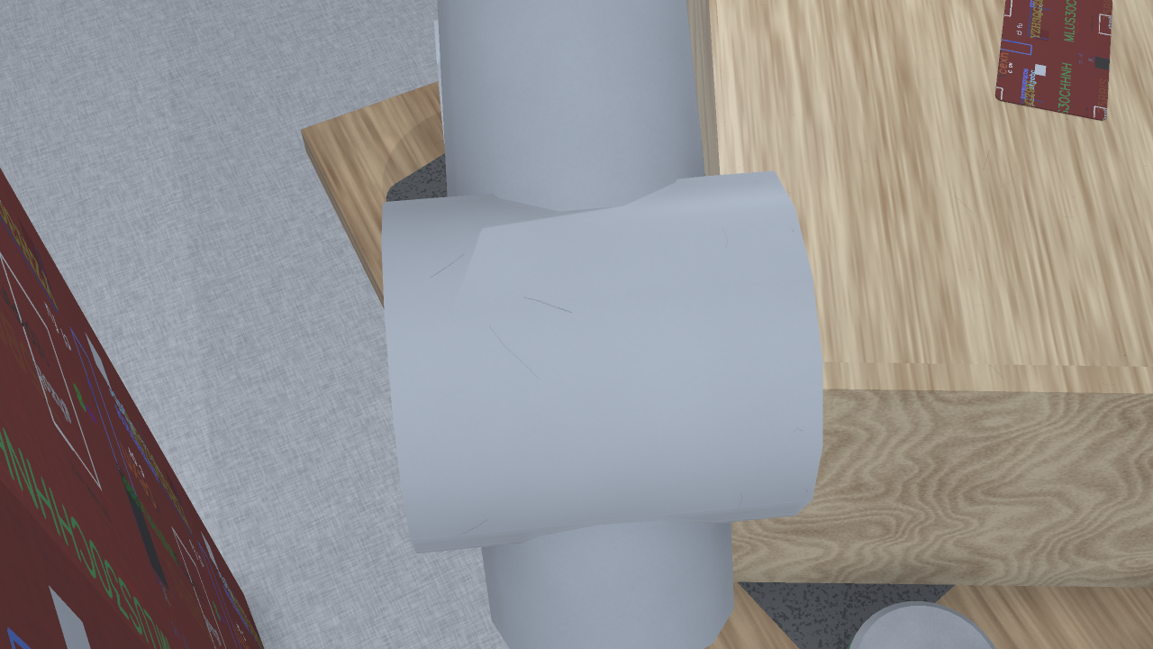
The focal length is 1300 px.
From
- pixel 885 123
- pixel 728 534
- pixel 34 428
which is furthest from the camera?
pixel 885 123

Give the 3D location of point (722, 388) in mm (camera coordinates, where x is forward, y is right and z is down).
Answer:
(268, 30, 13)

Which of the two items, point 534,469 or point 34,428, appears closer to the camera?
point 534,469

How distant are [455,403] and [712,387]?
0.173ft

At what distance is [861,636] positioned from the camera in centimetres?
69.7

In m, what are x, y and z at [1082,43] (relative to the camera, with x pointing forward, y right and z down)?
(0.662, 0.257, -0.142)

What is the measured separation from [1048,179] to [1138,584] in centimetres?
27.2

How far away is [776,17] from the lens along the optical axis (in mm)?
669

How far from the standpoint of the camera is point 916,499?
0.650 metres

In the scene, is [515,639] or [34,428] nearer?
[515,639]

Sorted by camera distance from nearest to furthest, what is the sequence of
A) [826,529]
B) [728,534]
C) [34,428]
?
[728,534], [34,428], [826,529]

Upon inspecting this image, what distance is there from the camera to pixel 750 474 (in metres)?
0.279

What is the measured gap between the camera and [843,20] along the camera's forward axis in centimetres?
66.9

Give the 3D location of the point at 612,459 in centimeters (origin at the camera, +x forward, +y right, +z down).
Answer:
(27.1, 0.8, 2.8)

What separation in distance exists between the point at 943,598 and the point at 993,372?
0.232 meters

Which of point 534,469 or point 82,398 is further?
point 82,398

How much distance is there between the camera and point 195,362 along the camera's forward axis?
166.2 centimetres

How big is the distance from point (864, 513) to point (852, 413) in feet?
0.365

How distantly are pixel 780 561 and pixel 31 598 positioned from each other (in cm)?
41.6

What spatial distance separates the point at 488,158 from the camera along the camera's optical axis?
0.964 feet

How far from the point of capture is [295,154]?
1.843 m

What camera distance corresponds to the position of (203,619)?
936mm

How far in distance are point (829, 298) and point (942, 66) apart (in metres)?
0.157
